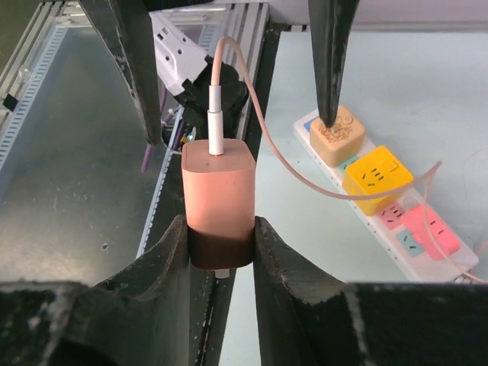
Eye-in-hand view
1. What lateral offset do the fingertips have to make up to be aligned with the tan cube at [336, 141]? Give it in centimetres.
14.5 centimetres right
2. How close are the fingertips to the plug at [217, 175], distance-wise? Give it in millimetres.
about 42 millimetres
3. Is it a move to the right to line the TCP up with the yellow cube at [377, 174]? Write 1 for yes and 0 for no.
1
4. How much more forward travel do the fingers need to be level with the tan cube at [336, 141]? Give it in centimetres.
about 23.5 centimetres
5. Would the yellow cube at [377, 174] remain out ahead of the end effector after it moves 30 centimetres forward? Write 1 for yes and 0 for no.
0
